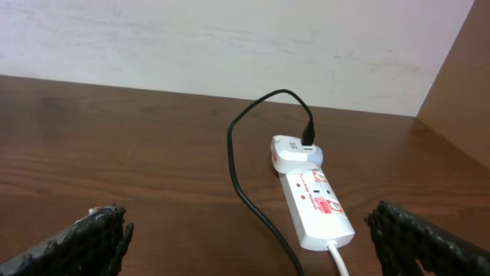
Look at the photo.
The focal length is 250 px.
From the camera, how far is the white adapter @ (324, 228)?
roughly 0.271 m
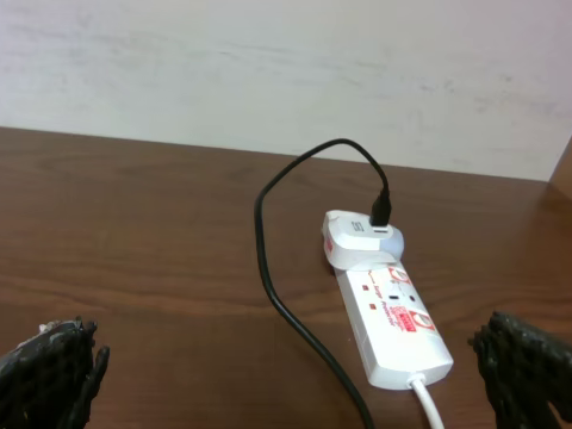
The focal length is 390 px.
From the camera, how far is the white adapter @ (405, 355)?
roughly 0.271 m
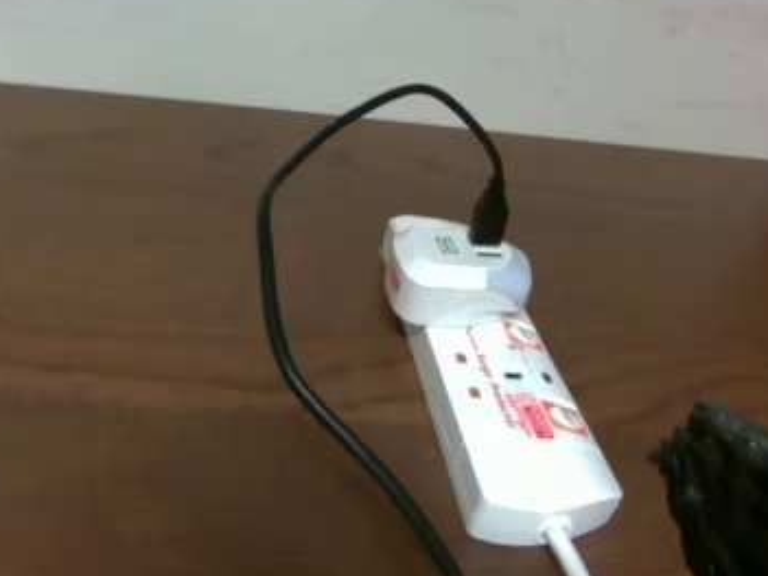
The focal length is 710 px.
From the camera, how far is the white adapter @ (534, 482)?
roughly 0.271 m
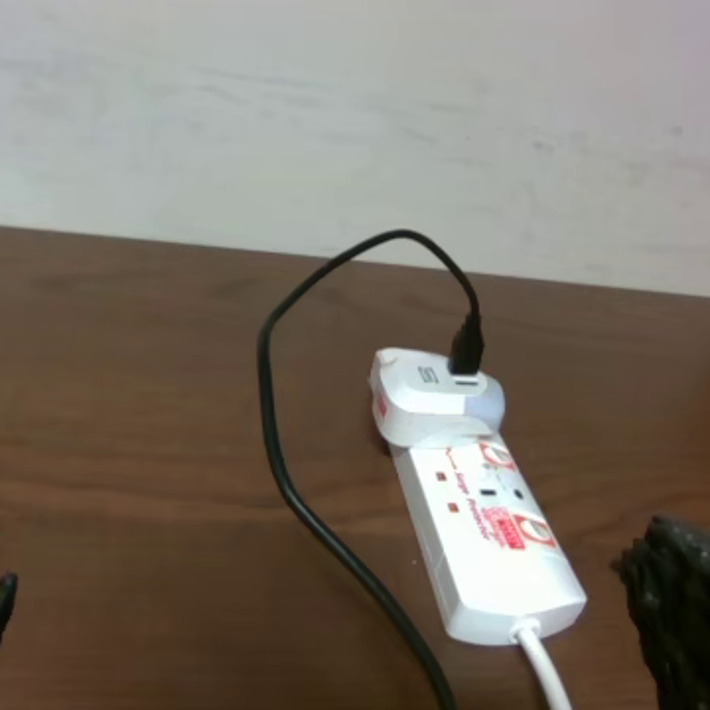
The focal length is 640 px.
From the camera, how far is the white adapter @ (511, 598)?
roughly 0.267 m
